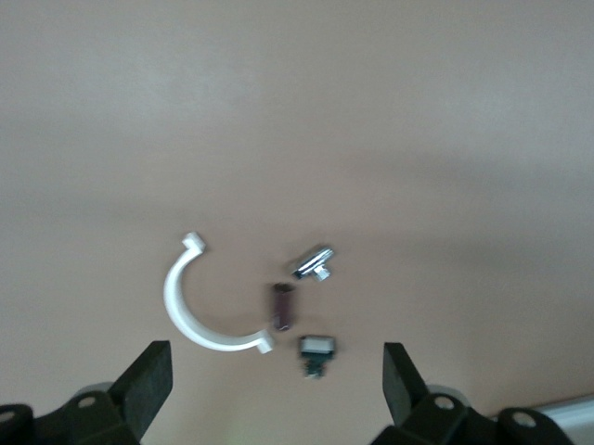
(1) Point 164,82 and the white clip @ 178,309: how much farther off is the second one?
Solution: Just about 7.3cm.
(2) Need depth of point 88,158 from the camera.
Solution: Roughly 46.6cm from the viewpoint.
(3) Checking: how far is point 58,93 from my camera right now?
Solution: Its depth is about 44.4cm.
